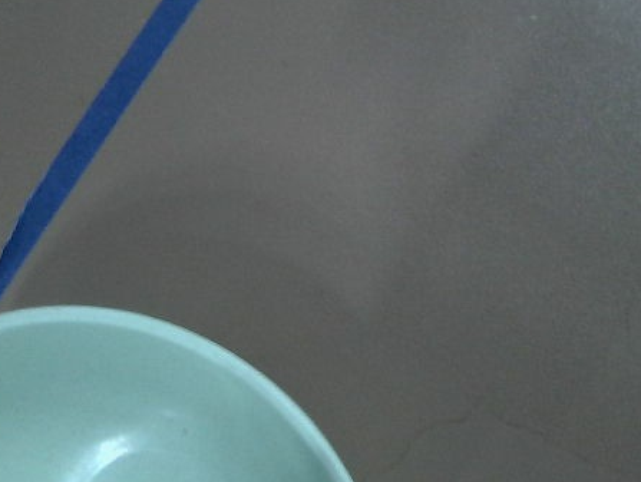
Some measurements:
1. What depth does the camera see the surface at (529, 198) at?
Options: 4.2 cm | 8.8 cm | 18.1 cm | 2.1 cm
18.1 cm
2. Give me the range from the camera to the surface at (481, 340).
Options: 39.0 cm | 17.9 cm | 26.4 cm | 57.5 cm
17.9 cm
3. what is distance of the surface at (244, 68) to the camera
Options: 34.1 cm | 19.4 cm
19.4 cm
4. What's the camera's distance to the surface at (197, 413)?
Options: 145.0 cm | 71.5 cm | 35.2 cm | 17.4 cm
17.4 cm
5. Let me know the depth of the surface at (309, 286).
Options: 12.4 cm | 18.6 cm | 27.9 cm | 8.3 cm
18.6 cm
6. please estimate depth for the surface at (60, 159)
Options: 10.5 cm | 5.5 cm | 19.9 cm | 2.9 cm
19.9 cm
7. Find the depth of the surface at (287, 102).
Options: 19.2 cm | 12.2 cm
19.2 cm
8. Please estimate how far the surface at (529, 198) lies from the surface at (309, 286).
Options: 6.5 cm | 13.6 cm
6.5 cm
